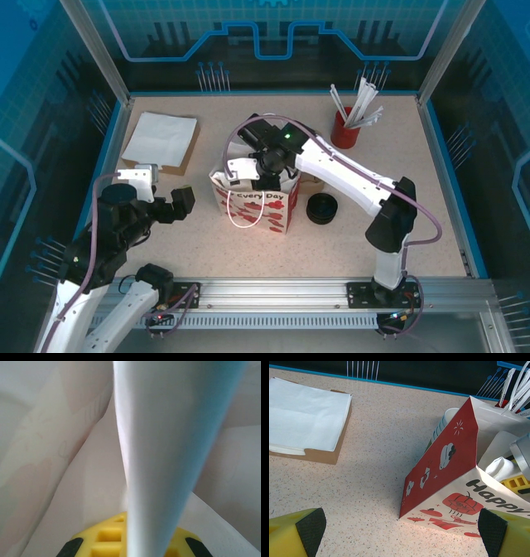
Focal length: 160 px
How far must the fingertips go to be at the brown tray located at (323, 456)?
Answer: The fingertips are 325 mm from the brown tray located at (323, 456).
